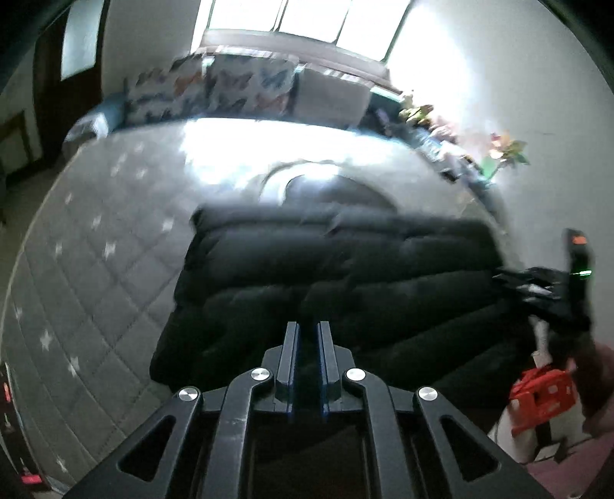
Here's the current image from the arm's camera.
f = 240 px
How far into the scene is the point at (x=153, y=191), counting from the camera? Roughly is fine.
Close to 33 centimeters.
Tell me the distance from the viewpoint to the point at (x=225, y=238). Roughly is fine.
17 centimeters.
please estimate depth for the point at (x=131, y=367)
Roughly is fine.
18 centimeters, roughly.
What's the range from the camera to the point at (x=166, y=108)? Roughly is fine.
I'd estimate 125 centimeters.
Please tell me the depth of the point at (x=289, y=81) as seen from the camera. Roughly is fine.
Close to 150 centimeters.
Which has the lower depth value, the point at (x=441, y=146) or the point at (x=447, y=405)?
It's the point at (x=447, y=405).
